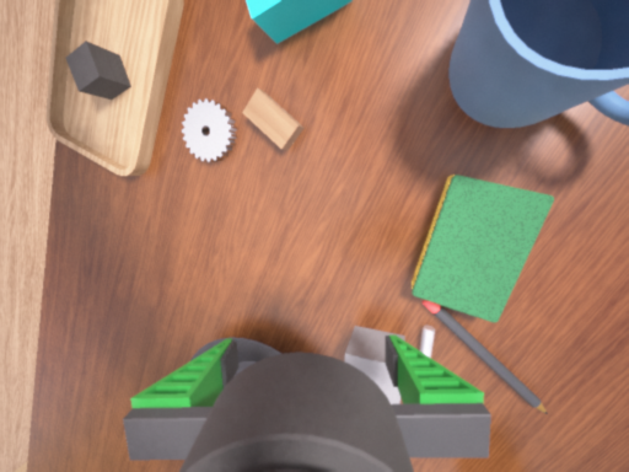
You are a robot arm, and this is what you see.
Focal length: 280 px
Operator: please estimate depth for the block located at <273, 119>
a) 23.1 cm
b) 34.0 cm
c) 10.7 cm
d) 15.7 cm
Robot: a) 23.1 cm
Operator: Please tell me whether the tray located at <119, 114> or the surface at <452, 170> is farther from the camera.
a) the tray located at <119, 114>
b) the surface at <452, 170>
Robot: a) the tray located at <119, 114>
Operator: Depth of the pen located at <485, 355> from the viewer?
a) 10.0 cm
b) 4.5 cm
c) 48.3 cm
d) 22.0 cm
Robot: d) 22.0 cm
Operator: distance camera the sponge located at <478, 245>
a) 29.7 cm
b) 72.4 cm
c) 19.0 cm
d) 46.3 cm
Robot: c) 19.0 cm
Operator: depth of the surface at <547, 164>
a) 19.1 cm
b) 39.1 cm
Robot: a) 19.1 cm
